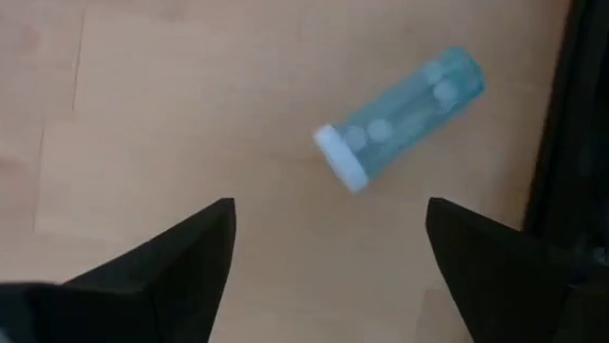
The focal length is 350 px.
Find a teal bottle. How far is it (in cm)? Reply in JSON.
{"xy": [403, 115], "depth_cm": 14.1}
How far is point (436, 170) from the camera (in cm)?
14.8
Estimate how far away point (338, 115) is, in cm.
14.4
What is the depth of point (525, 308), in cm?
6.6
